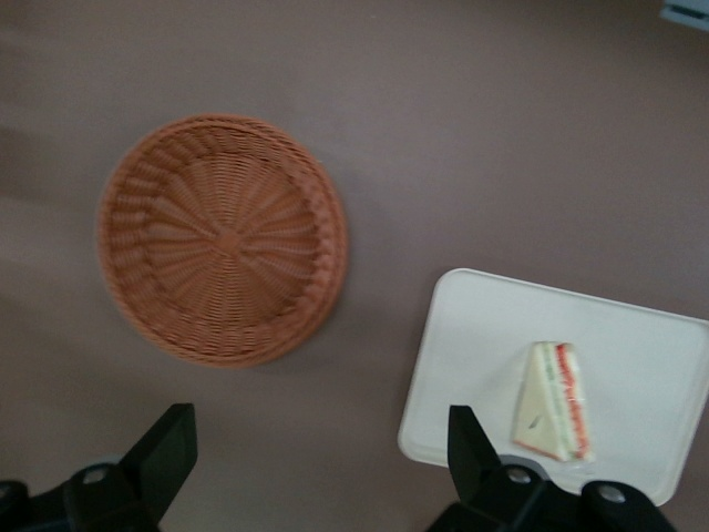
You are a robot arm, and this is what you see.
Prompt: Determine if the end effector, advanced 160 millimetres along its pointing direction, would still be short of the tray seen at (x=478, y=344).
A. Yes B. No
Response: A

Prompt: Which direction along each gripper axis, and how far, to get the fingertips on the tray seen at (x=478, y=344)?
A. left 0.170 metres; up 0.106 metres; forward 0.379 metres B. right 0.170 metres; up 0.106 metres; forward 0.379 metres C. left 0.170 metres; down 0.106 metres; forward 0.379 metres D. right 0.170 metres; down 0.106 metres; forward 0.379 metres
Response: D

